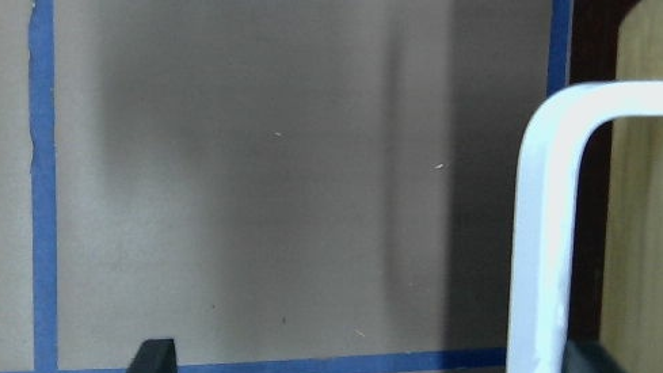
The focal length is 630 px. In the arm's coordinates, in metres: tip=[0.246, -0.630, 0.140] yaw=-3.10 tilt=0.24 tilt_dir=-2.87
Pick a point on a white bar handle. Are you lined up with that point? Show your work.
White bar handle: at (560, 128)
Where the gripper would land: (270, 190)
Gap right in the picture: about 0.061 m
Gap up in the picture: about 0.042 m
Picture right, in the arm's axes = (cos(yaw), sin(yaw)) = (cos(-3.10), sin(-3.10)) = (-0.999, -0.042)
Picture up, in the arm's axes = (-sin(yaw), cos(yaw)) = (0.042, -0.999)
Move = gap right * picture right + gap up * picture up = 0.061 * (-0.999, -0.042) + 0.042 * (0.042, -0.999) = (-0.059, -0.045) m
New position = tip + move = (0.246, -0.630) + (-0.059, -0.045) = (0.187, -0.675) m
Length of the move = sqrt((-0.059)^2 + (-0.045)^2) = 0.074 m
Lined up (within 0.02 m)? 0.074 >= 0.02, so no
